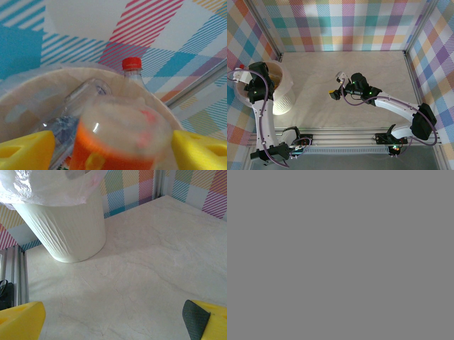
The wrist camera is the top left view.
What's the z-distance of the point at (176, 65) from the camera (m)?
roughly 0.353 meters
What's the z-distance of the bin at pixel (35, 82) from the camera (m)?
roughly 0.159 meters
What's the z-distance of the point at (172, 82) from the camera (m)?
roughly 0.444 meters
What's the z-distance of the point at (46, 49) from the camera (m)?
roughly 0.177 meters
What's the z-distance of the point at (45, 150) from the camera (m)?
roughly 0.082 meters
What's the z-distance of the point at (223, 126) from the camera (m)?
roughly 0.486 meters
